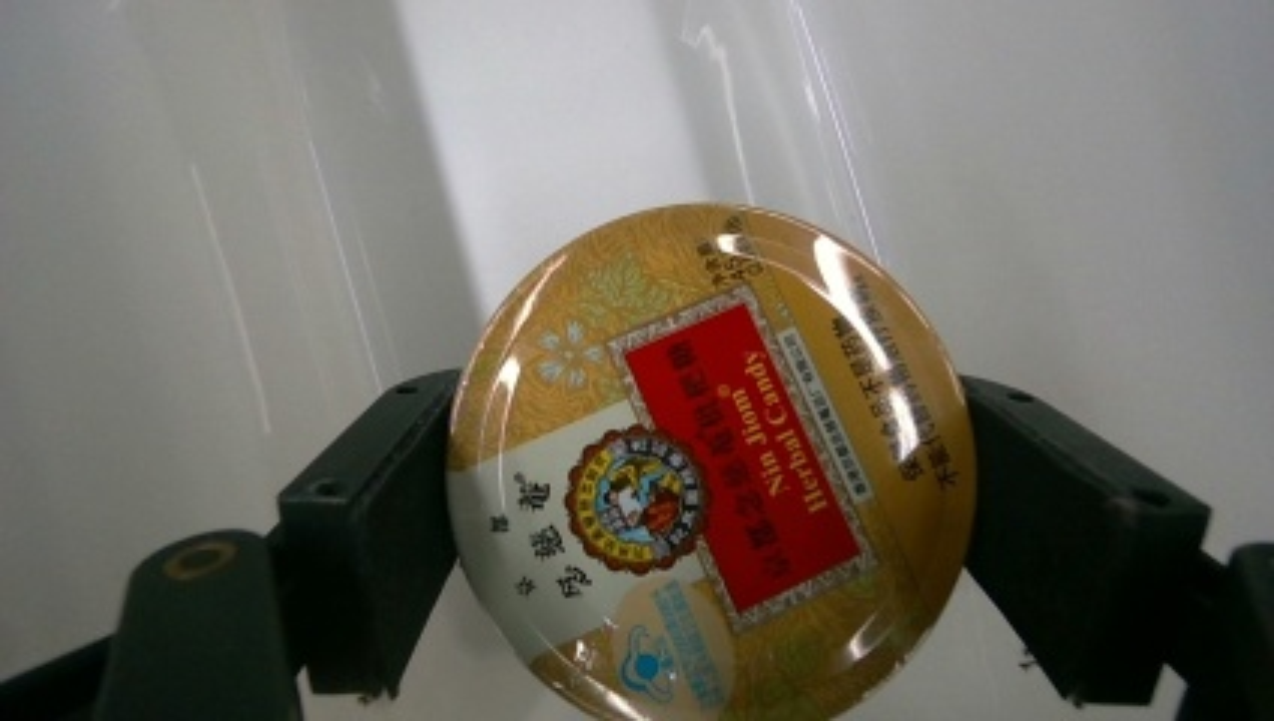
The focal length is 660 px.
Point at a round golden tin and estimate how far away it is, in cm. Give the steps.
Location: (710, 461)
Opposite edges: (449, 461), (972, 461)
Size in the image = 972 - 449 = 523 px
Real size ≈ 6.6 cm
Distance = focal length × real size / size in the image = 660 × 6.6 / 523 = 8.3 cm
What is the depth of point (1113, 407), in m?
0.208
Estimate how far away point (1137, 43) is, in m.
0.213
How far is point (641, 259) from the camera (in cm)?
8.3
